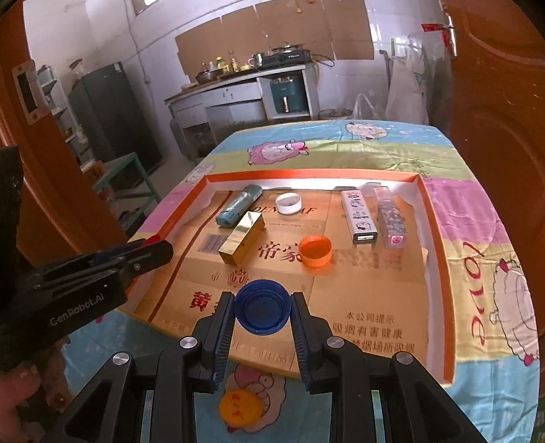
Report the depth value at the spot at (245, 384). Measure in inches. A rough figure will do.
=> About 5 inches.
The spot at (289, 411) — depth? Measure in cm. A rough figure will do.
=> Depth: 12 centimetres.
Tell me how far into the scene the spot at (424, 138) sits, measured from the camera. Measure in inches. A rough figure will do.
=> Maybe 15 inches.
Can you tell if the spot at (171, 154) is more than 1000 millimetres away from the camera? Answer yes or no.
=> yes
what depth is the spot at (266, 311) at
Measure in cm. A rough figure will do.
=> About 12 centimetres from the camera.
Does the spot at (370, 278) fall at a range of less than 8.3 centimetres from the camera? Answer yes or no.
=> no
